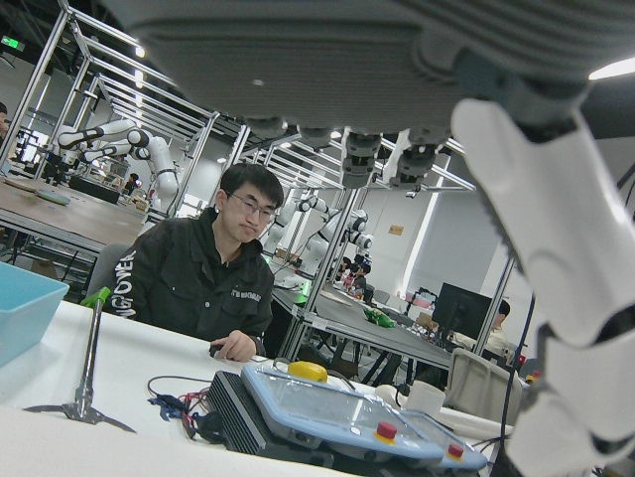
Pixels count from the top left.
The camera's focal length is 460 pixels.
(1) What distance separates the surface at (575,310) from the camera?
Solution: 6.2 centimetres.
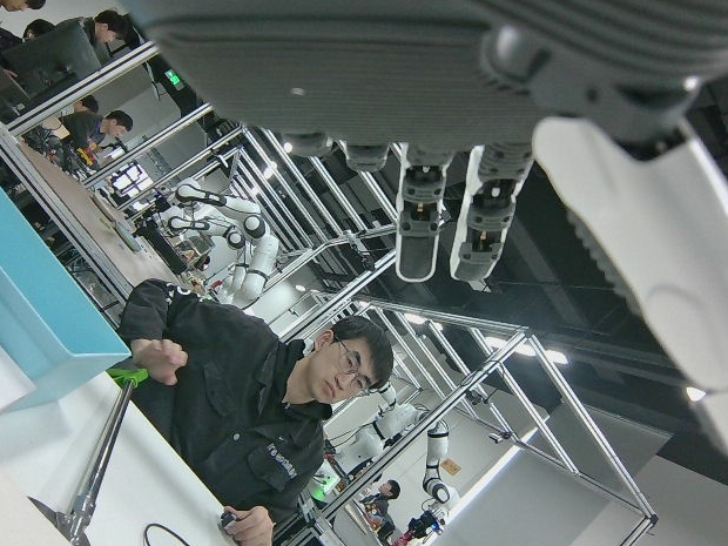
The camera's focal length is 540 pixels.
(2) What distance separates the surface at (400,222) from the camera?
Solution: 23.0 centimetres.
